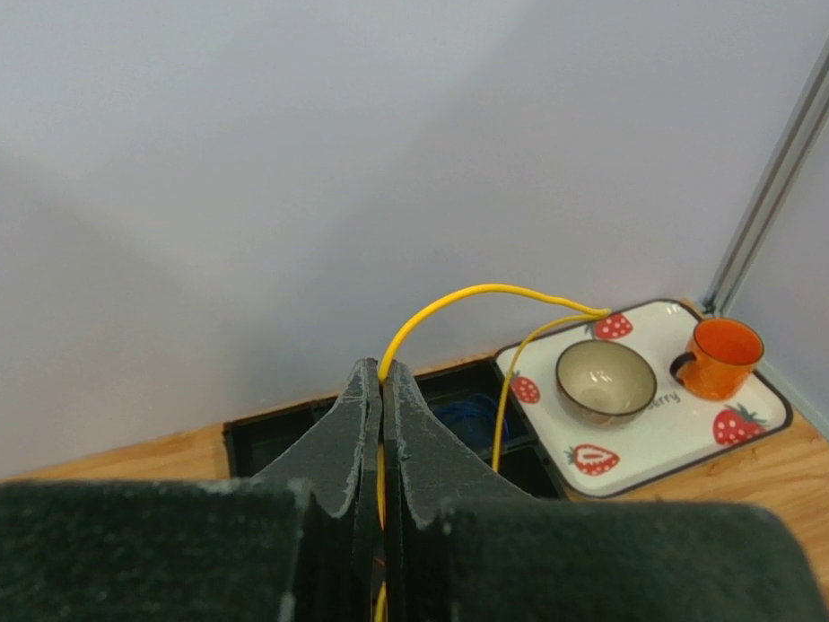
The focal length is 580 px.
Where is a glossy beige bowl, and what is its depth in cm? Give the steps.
Pixel: (606, 378)
Opposite edges: (557, 383), (656, 383)
Span in pixels = 656 - 557 = 99 px
Real span ≈ 12.7 cm
Distance = focal length × real span / span in pixels = 580 × 12.7 / 99 = 74.4 cm
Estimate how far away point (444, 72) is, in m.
0.57
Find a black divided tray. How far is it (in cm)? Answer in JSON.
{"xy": [259, 436], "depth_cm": 78.3}
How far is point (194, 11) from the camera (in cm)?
47.5
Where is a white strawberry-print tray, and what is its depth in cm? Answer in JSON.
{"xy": [686, 430], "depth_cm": 78.1}
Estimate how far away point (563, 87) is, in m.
0.63
